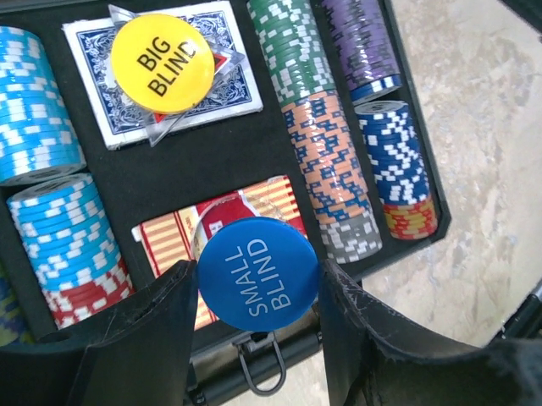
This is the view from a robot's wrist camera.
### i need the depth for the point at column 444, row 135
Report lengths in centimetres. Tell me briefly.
The point at column 444, row 135 sits about 33.7 cm away.

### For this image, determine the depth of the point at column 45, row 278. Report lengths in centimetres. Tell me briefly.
Depth: 17.4 cm.

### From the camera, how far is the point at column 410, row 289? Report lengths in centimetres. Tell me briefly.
That's 32.3 cm.

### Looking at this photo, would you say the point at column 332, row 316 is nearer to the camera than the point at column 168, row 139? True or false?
True.

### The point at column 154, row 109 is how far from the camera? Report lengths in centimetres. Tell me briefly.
The point at column 154, row 109 sits about 18.0 cm away.

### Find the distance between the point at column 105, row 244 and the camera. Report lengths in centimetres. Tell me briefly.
I'd say 18.4 cm.

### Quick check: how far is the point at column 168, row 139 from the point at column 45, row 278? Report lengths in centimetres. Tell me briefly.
Around 9.2 cm, point to point.

